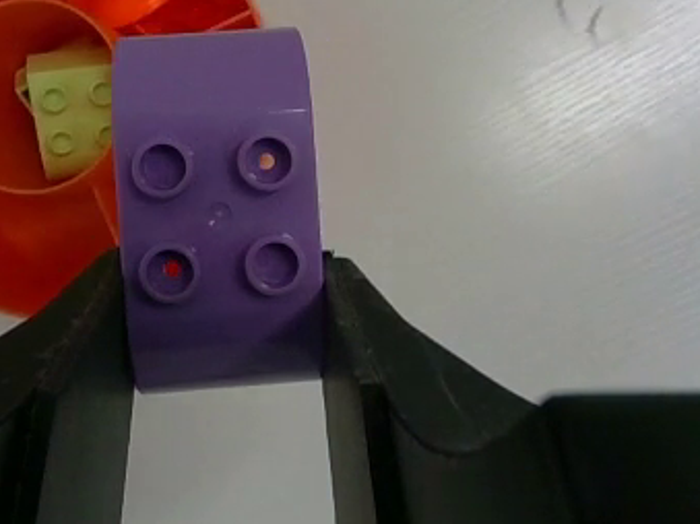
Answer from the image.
Ignoring perspective, the bigger of the round purple lego near (162, 164) and the purple brick near (211, 110) is the purple brick.
If the lime green lego near (69, 81) were picked up and set down at the purple brick near (211, 110), it would have traveled across the image to the right.
Pushing the lime green lego near (69, 81) to the round purple lego near (162, 164) moves it, in depth from the camera, closer
